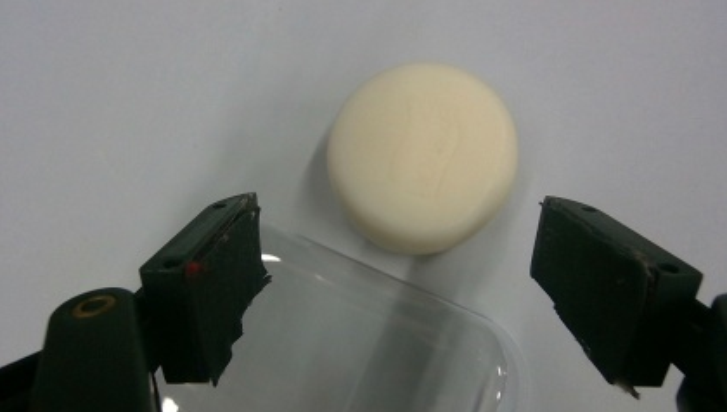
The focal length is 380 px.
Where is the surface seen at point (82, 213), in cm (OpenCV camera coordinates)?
(-13.0, 0.4, 17.1)

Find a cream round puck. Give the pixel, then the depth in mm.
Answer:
(424, 158), 122 mm

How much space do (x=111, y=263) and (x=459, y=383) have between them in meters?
0.156

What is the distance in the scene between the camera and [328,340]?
5.90 inches

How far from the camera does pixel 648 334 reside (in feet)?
0.218

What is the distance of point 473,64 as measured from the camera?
171 millimetres

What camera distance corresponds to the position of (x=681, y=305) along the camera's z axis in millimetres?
64

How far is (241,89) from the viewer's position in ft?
0.584

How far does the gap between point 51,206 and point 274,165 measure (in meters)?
0.108

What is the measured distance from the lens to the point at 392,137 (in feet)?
0.408

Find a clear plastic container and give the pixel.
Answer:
(369, 338)

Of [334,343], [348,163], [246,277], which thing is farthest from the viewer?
[334,343]

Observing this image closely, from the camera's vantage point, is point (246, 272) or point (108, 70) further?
point (108, 70)

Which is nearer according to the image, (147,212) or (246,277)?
(246,277)

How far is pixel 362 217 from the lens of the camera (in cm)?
12.2

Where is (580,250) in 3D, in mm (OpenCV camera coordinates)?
(46, 9, 80)

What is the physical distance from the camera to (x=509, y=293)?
148 millimetres

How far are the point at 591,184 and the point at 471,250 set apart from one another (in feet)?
0.188

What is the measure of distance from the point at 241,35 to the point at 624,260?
0.185m
